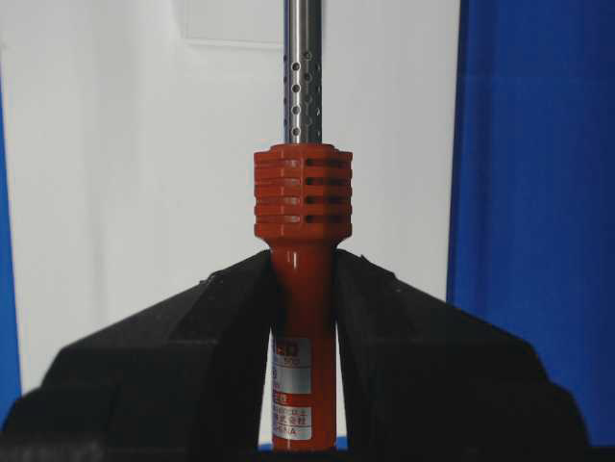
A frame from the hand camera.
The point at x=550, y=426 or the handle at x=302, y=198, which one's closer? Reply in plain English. The point at x=550, y=426 is closest.
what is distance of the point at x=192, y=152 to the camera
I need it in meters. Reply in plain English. About 0.307 m from the camera.
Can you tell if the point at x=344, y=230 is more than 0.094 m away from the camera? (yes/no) Yes.
